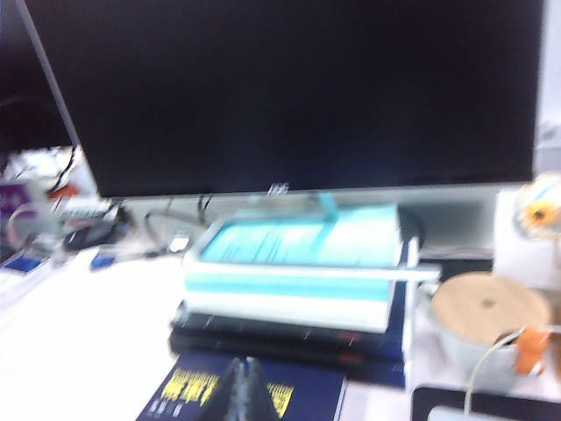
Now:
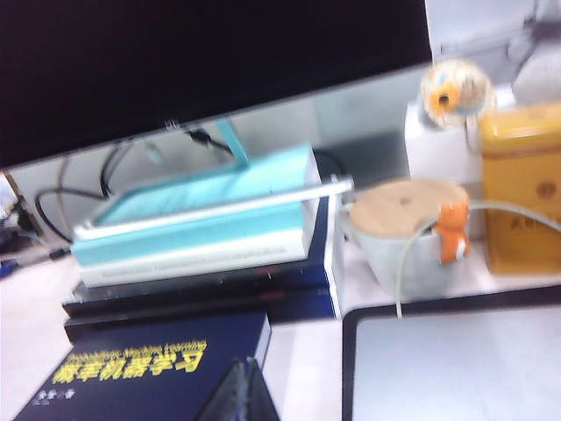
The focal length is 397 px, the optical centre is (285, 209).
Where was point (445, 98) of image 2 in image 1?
[541, 215]
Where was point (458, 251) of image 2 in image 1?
[533, 370]
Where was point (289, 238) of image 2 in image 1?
[372, 312]
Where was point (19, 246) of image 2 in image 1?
[116, 238]
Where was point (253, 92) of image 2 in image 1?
[360, 174]
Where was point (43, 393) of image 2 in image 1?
[154, 405]
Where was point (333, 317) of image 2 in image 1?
[403, 390]
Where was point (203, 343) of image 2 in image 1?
[290, 392]
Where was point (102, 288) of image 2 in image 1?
[202, 315]
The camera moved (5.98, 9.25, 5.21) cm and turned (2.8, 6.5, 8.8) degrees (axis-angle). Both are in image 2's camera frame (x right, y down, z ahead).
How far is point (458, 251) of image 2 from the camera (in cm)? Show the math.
Match in image 1: (533, 370)
Lens distortion: small
Corrected for the turn = (533, 370) rotated by (-2.8, -6.5, -8.8) degrees = (500, 347)
Shift in y = 347 - 251 = 96 px
Pixels from centre = 347 - 209 = 138 px
Depth = (focal length * move down - pixels from centre * move ahead) / shift = (397 * 9.25 - 138 * 5.21) / 96 = (3672.25 - 718.98) / 96 = 2953.27 / 96 = 30.8 cm
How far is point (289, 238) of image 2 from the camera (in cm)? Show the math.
Match in image 1: (372, 312)
Lens distortion: small
Corrected for the turn = (372, 312) rotated by (-2.8, -6.5, -8.8) degrees = (343, 320)
Shift in y = 320 - 238 = 82 px
Pixels from centre = 320 - 209 = 111 px
Depth = (focal length * move down - pixels from centre * move ahead) / shift = (397 * 9.25 - 111 * 5.21) / 82 = (3672.25 - 578.31) / 82 = 3093.94 / 82 = 37.7 cm
